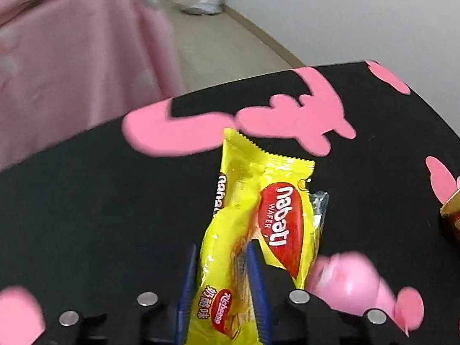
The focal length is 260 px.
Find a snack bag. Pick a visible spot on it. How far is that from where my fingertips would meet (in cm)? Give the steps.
Where the fingertips would meet: at (218, 256), depth ≈ 13.1 cm
Snack bag: at (263, 199), depth ≈ 12.5 cm
Forward = object depth - fingertip depth = 12.5 - 13.1 = -0.6 cm
Right of the fingertips ≈ 2.2 cm
Down from the fingertips ≈ -2.9 cm
Straight-line distance = √(forward² + right² + down²) = √((-0.6)² + 2.2² + (-2.9)²) = 3.7 cm
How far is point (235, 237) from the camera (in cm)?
11.4
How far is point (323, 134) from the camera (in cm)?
19.2
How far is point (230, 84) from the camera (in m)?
0.21
